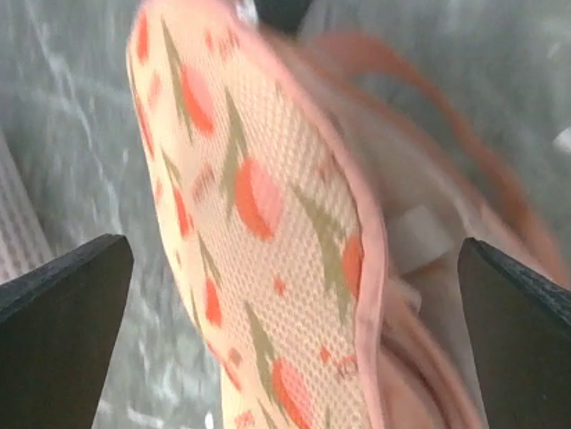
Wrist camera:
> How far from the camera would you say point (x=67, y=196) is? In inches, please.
Depth: 16.9 inches.
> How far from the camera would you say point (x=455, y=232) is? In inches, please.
Depth: 8.2 inches.
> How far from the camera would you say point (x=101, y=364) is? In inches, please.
Depth: 5.3 inches.
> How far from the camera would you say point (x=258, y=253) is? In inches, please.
Depth: 8.7 inches.
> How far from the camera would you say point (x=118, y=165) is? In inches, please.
Depth: 16.0 inches.
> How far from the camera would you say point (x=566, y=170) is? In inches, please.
Depth: 10.3 inches.
